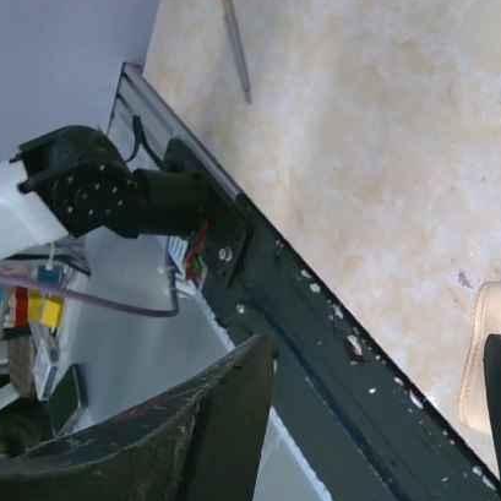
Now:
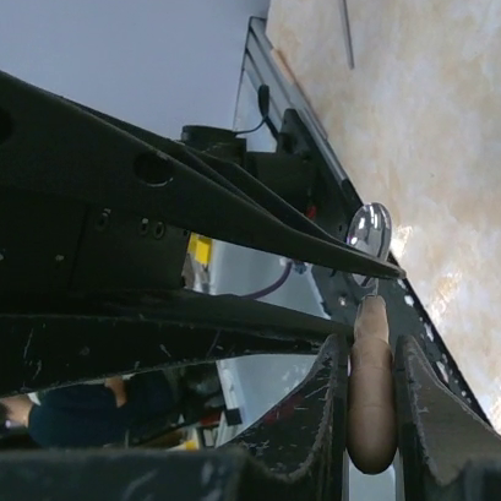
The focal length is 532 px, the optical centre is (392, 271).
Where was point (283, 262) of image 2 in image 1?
[167, 292]
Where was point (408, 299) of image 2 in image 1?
[314, 287]
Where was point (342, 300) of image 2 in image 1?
[240, 308]
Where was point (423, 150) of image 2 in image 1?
[324, 148]
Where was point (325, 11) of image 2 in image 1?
[214, 46]
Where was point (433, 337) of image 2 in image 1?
[342, 315]
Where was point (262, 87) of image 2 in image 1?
[138, 125]
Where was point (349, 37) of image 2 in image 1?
[243, 64]
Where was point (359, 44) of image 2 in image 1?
[253, 69]
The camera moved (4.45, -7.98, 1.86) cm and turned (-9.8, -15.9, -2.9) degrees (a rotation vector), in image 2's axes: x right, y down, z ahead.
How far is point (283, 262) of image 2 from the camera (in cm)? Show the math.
Same point in image 1: (167, 292)
Lens distortion: small
Without the rotation = (167, 292) rotated by (9.8, 15.9, 2.9) degrees = (327, 195)
Disparity in y = 195 - 262 = -67 px
Pixels from centre = 195 - 271 = -76 px
Depth = (focal length · move down - pixels from centre · move ahead) / disparity = (532 · (-7.98) - (-76) · 1.86) / (-67) = (-4245.36 - (-141.36)) / (-67) = -4104 / (-67) = 61.3 cm
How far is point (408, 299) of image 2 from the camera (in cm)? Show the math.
Same point in image 1: (314, 287)
Lens distortion: small
Without the rotation = (314, 287) rotated by (9.8, 15.9, 2.9) degrees = (464, 195)
Disparity in y = 195 - 299 = -104 px
Pixels from centre = 195 - 271 = -76 px
Depth = (focal length · move down - pixels from centre · move ahead) / disparity = (532 · (-7.98) - (-76) · 1.86) / (-104) = (-4245.36 - (-141.36)) / (-104) = -4104 / (-104) = 39.5 cm
